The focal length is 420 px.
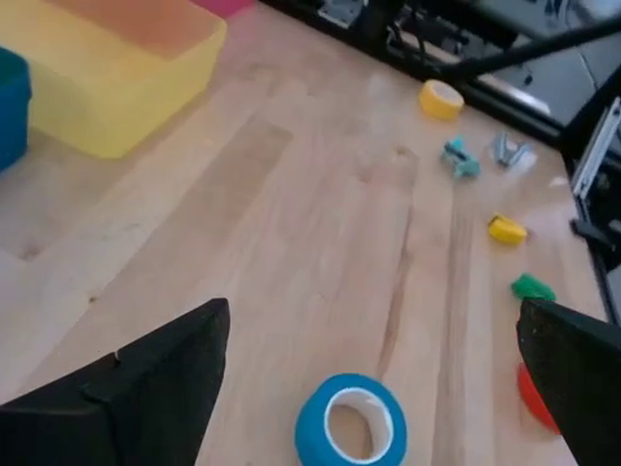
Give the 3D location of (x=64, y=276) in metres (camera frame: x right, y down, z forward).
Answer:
(-0.152, 0.027, 0.264)

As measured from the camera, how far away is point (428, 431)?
10.65 inches

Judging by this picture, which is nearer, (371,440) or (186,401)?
(186,401)

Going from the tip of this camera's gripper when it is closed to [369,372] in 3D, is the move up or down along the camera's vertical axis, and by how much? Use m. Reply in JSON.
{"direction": "down", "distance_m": 0.076}

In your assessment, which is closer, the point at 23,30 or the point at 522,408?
the point at 522,408

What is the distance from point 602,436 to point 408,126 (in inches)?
19.61

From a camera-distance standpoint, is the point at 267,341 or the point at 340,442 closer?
the point at 340,442

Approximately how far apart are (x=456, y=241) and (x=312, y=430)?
25.4 cm

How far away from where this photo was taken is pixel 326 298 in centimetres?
31.6

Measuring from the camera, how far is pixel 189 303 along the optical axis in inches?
10.94

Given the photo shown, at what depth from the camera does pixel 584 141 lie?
2.044 feet

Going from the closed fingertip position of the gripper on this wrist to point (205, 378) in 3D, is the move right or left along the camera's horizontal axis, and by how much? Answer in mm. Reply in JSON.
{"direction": "left", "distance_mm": 38}

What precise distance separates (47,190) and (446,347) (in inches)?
12.39

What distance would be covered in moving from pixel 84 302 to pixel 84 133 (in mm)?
134

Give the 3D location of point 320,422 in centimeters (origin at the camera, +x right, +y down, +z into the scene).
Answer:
(0.5, 10.4, 22.9)

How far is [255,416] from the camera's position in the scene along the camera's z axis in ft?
0.800

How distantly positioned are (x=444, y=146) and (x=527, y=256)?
175 mm

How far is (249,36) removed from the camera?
550 millimetres

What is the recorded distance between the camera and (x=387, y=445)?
0.764 feet

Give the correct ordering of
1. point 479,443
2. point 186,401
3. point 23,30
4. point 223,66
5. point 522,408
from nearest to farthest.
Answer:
point 186,401 < point 479,443 < point 522,408 < point 23,30 < point 223,66

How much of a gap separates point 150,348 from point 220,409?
0.183 meters

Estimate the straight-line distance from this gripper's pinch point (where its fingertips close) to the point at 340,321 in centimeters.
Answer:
20.2

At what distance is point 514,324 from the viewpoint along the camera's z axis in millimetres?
362

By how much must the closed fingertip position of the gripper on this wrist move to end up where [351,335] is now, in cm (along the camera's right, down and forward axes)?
(1.4, 5.4, 19.2)

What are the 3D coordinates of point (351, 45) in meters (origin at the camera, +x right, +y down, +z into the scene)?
(0.063, -0.285, 0.639)

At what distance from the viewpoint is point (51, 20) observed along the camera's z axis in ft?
1.418

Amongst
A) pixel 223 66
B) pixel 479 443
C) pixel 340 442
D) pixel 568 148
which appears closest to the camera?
pixel 340 442
